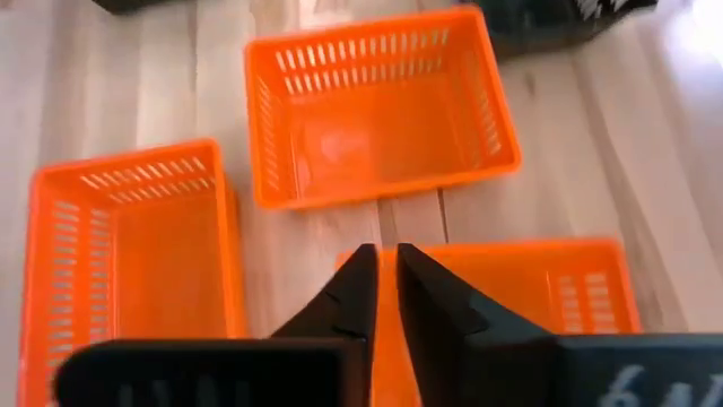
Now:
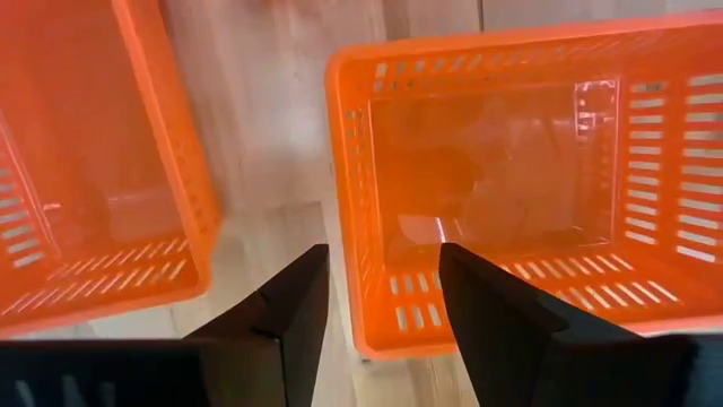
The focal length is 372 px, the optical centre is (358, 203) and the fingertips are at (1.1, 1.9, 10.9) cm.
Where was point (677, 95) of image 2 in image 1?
[581, 285]
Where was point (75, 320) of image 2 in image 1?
out of view
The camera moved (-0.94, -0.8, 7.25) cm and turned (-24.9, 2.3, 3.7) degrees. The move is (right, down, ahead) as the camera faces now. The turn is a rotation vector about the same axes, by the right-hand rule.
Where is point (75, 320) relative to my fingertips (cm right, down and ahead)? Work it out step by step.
Same point in image 1: out of view, so can't triangulate
Depth by eye ~ 16.6 cm
Right of the camera ~ -12.9 cm
Down from the camera ~ 5.3 cm
From the fingertips = (right, down, depth) - fingertips = (-12.9, 5.3, 16.6) - (1.1, 1.9, 10.9) = (-14.0, 3.4, 5.7) cm
Would closing now pinch that exact spot? no
